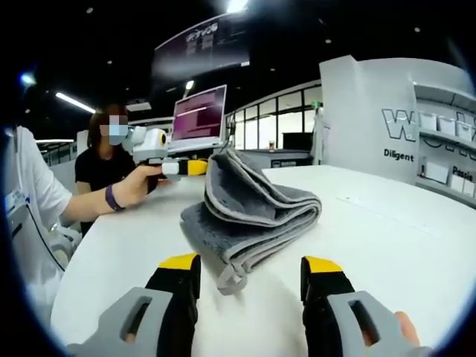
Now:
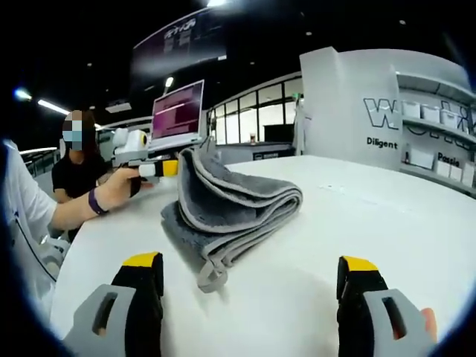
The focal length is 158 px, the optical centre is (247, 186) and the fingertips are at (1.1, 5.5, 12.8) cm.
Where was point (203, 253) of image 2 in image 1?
[224, 256]
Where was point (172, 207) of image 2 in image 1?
[196, 208]
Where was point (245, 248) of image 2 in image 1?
[265, 255]
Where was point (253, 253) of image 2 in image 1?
[271, 261]
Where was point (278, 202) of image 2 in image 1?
[298, 210]
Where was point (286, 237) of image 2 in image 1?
[304, 247]
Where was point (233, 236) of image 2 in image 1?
[255, 241]
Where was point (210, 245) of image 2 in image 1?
[232, 249]
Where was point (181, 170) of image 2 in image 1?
[210, 169]
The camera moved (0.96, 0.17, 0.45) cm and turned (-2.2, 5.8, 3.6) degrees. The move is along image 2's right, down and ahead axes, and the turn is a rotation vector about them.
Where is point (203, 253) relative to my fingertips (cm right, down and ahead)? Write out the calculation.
Match in image 1: (224, 256)
Lens distortion: small
Without the rotation = (224, 256) rotated by (2.2, -5.8, -3.6) degrees = (212, 252)
Shift in x = 212 − 203 = 9 px, too small to triangulate
Estimated depth ≈ 13.4 cm
Right of the camera ≈ -4.1 cm
Down from the camera ≈ 6.3 cm
Offset = (right, down, depth) − fingertips = (-4.1, 6.3, 13.4) − (1.1, 5.5, 12.8) = (-5.2, 0.8, 0.6) cm
Would the fingertips close on that exact spot? no
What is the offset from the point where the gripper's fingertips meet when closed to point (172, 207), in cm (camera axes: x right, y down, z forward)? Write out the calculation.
Match in image 1: (196, 208)
Lens distortion: small
Without the rotation = (196, 208) rotated by (2.2, -5.8, -3.6) degrees = (179, 206)
Shift in x = 179 − 172 = 7 px, too small to triangulate
Estimated depth ≈ 22.3 cm
Right of the camera ≈ -11.5 cm
Down from the camera ≈ 3.2 cm
Offset = (right, down, depth) − fingertips = (-11.5, 3.2, 22.3) − (1.1, 5.5, 12.8) = (-12.6, -2.3, 9.5) cm
Would the fingertips close on that exact spot? no
